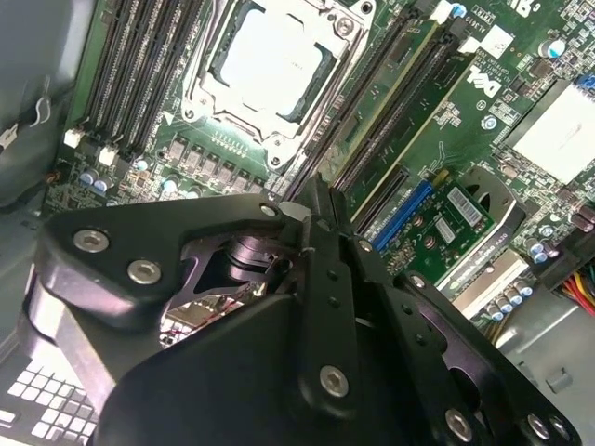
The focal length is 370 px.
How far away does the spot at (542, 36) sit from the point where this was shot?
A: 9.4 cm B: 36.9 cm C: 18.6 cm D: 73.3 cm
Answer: C
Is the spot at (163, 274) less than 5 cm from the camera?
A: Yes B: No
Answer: B
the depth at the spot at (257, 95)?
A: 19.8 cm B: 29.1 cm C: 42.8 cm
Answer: A
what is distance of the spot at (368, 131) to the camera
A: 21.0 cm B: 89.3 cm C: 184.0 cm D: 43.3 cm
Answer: A
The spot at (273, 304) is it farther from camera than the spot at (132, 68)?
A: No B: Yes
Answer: A
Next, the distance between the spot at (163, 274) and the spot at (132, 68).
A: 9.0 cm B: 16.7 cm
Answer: B
